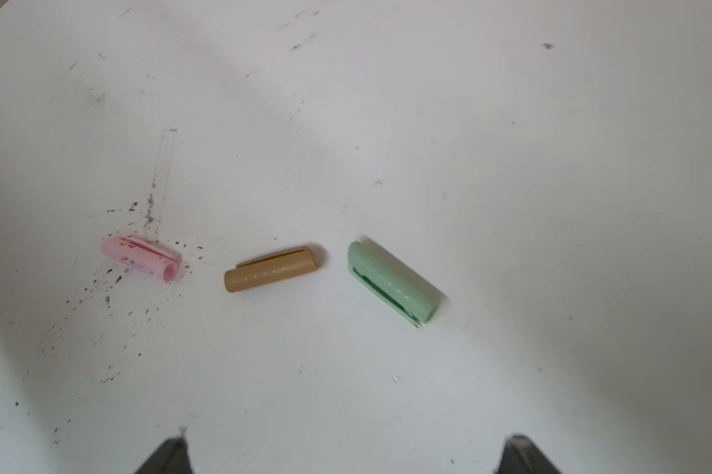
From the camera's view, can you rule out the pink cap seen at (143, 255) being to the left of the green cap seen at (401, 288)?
no
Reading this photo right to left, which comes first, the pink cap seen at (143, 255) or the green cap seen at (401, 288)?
the green cap
